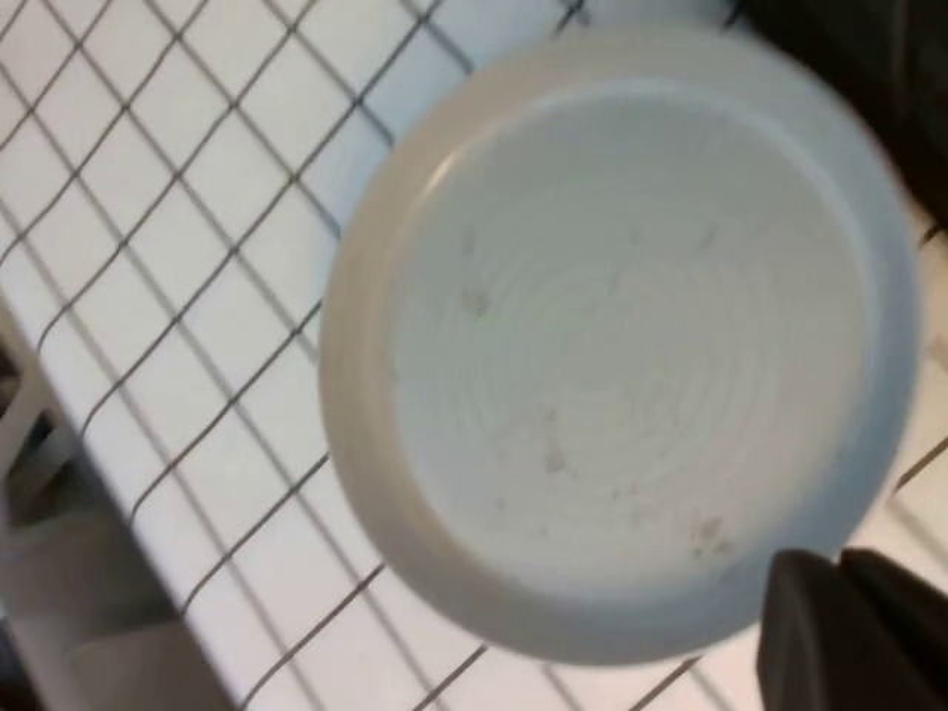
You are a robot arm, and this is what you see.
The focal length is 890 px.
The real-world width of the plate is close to 0.215 m.
